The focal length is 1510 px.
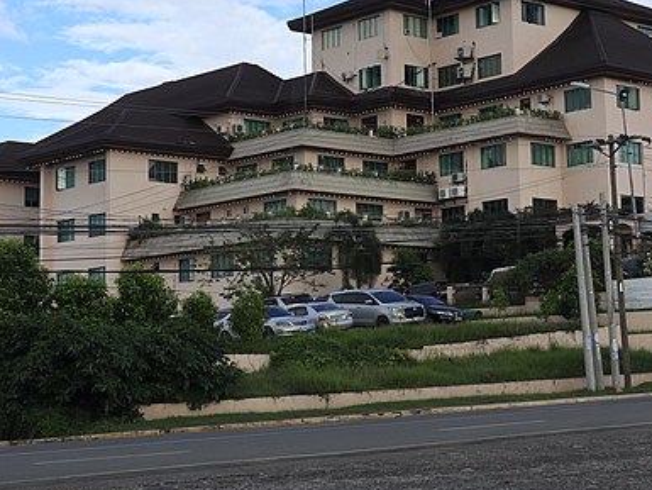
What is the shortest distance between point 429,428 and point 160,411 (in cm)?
1302

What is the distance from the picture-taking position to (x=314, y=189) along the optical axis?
77.0m

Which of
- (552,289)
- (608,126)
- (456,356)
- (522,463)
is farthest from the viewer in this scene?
(608,126)

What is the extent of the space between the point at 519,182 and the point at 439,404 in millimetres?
33729

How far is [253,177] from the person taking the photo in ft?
256

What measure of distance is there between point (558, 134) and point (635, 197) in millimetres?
5192

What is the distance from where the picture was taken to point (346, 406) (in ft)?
146

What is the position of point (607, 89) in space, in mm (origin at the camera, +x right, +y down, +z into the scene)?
(14496, -8029, 77031)

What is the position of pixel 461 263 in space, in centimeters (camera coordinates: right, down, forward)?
(700, 97, 7800)

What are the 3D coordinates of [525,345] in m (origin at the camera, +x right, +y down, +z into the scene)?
(7.26, 3.64, 54.73)

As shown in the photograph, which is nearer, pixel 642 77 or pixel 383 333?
pixel 383 333

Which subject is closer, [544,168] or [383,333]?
[383,333]

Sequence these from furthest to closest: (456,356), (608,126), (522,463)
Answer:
1. (608,126)
2. (456,356)
3. (522,463)

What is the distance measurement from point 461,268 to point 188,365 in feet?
121

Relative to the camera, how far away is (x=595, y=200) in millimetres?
75770

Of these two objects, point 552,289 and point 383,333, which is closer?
point 383,333

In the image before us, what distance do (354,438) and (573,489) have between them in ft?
42.4

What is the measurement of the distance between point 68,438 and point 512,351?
19.5 metres

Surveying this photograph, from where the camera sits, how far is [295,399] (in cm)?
4509

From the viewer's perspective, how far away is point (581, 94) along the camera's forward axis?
77319 millimetres

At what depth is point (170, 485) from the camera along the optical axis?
64.9 ft

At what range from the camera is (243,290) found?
240 feet

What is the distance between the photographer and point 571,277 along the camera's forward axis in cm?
6184
